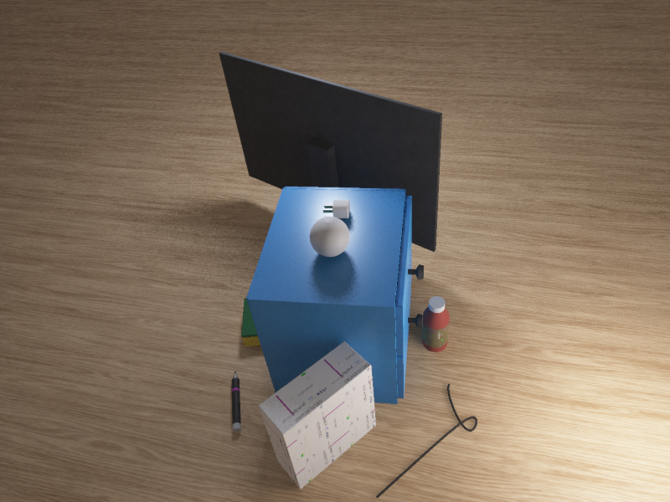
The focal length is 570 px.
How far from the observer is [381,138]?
110.2cm

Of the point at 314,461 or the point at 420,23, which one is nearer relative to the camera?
the point at 314,461

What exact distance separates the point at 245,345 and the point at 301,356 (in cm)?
22.7

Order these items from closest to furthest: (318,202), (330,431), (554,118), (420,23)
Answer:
(330,431)
(318,202)
(554,118)
(420,23)

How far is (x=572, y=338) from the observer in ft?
3.707

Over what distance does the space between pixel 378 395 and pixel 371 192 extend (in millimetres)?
376

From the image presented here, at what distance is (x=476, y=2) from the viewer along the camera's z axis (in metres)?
2.327

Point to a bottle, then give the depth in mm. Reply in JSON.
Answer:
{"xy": [435, 325], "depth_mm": 1077}

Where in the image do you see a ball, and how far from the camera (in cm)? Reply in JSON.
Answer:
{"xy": [329, 236], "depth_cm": 90.7}

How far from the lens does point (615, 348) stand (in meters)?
1.105

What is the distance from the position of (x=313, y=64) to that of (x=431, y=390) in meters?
1.395

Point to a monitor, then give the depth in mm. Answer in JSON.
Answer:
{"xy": [335, 137], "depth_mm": 1181}

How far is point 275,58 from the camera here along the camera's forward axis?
212.5 centimetres

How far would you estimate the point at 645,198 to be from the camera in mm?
1399

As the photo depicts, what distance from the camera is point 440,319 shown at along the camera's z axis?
1072 mm

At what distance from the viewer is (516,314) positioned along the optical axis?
3.888 ft

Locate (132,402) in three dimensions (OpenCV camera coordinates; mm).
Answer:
(-398, 297, 1118)

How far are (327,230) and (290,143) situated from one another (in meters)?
0.441

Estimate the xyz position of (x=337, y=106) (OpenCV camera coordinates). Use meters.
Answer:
(0.006, -0.285, 1.120)

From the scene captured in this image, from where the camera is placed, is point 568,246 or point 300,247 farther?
point 568,246
